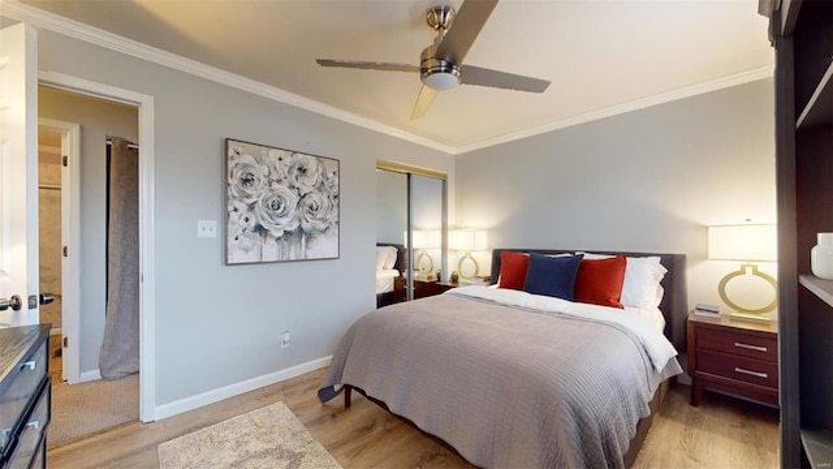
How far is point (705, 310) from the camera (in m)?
2.42
